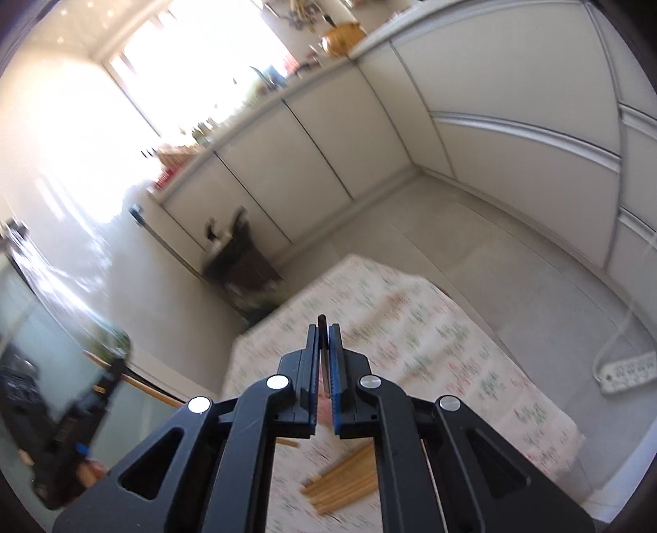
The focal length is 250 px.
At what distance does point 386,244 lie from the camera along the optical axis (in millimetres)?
1068

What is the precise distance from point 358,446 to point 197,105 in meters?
1.974

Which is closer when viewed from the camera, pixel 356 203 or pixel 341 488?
pixel 341 488

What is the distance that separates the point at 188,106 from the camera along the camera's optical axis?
4.276 ft

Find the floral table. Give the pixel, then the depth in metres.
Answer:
(452, 347), 0.359 metres

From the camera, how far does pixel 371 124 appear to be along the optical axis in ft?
3.574

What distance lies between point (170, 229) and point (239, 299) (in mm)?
509

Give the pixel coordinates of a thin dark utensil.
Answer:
(322, 353)

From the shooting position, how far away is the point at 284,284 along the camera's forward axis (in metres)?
1.248

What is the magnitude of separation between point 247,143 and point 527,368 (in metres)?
1.335

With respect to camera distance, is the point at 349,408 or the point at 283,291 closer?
the point at 349,408

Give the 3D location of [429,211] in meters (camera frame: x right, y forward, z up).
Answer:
(0.472, 1.043, 0.269)

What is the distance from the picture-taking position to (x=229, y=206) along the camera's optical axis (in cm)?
118.0

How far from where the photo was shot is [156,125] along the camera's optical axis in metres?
1.328

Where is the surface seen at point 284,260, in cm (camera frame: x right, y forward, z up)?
(-22.6, 142.2, 6.1)

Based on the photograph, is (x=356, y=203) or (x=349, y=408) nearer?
(x=349, y=408)

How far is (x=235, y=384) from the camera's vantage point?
22.95 inches

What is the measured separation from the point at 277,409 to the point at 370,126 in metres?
1.303

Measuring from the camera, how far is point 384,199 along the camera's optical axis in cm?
132.7
